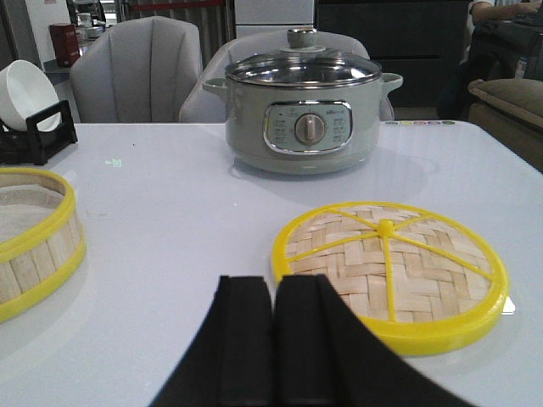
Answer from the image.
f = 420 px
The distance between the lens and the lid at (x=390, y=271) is 14 inches.
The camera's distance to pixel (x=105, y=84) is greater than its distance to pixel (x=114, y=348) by 45 inches.
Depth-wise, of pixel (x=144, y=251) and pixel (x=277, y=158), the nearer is pixel (x=144, y=251).
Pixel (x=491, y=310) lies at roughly 13 inches from the camera.
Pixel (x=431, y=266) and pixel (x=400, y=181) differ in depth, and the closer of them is pixel (x=431, y=266).
